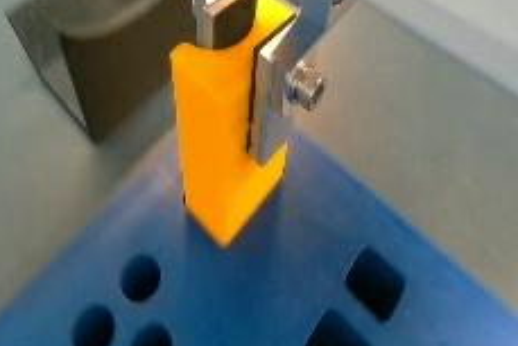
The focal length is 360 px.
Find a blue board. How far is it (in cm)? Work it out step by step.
Location: (331, 338)
Opposite edges: (10, 306), (501, 306)
Size in the image = 501 - 10 = 491 px
Physical size ≈ 22.3 cm
Depth = focal length · physical size / size in the image = 360 · 22.3 / 491 = 16.4 cm
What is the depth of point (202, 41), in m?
0.128
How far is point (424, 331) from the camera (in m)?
0.156
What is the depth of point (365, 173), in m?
0.256
